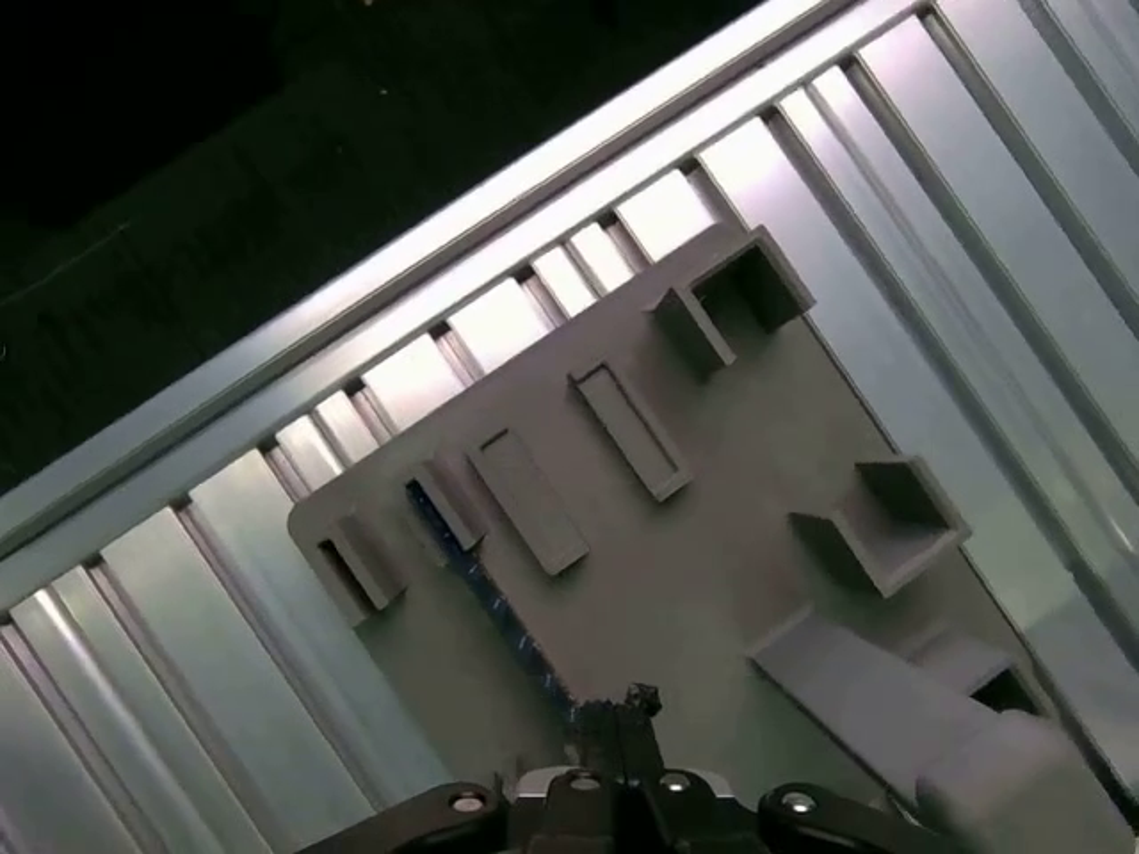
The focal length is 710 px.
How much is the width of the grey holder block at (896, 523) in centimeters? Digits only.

4.9

